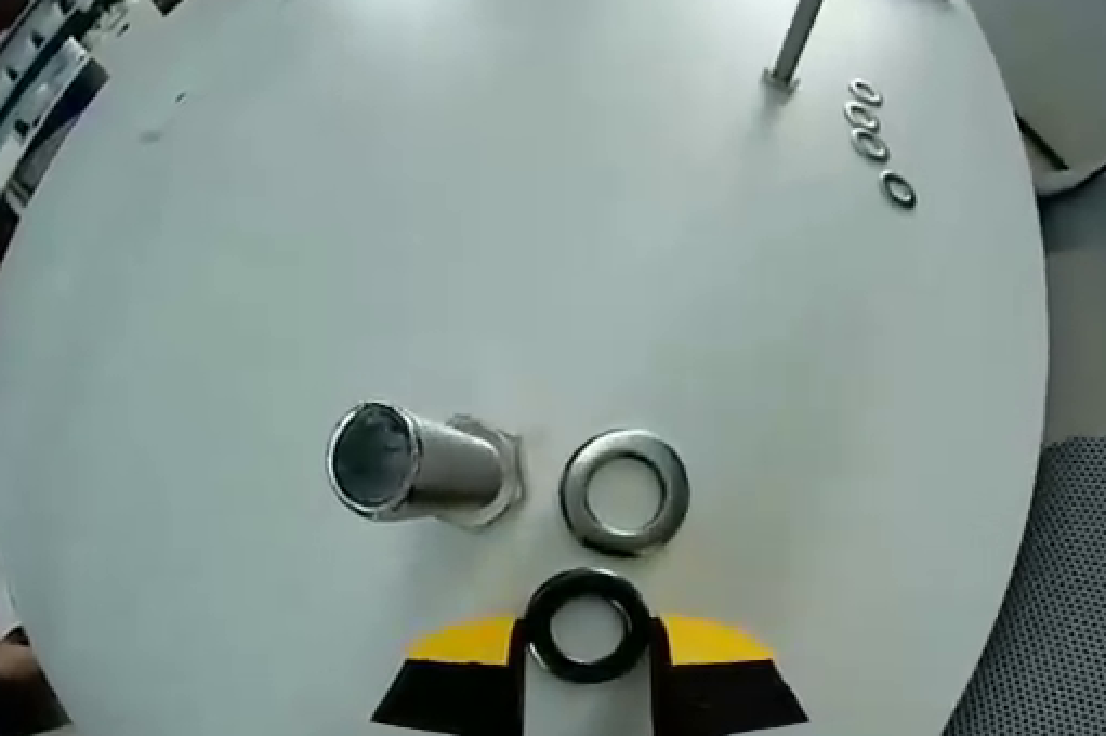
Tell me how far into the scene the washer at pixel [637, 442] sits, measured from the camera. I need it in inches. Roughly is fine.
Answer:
Close to 5 inches.
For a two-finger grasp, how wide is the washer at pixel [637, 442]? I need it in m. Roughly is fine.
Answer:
Close to 0.04 meters.
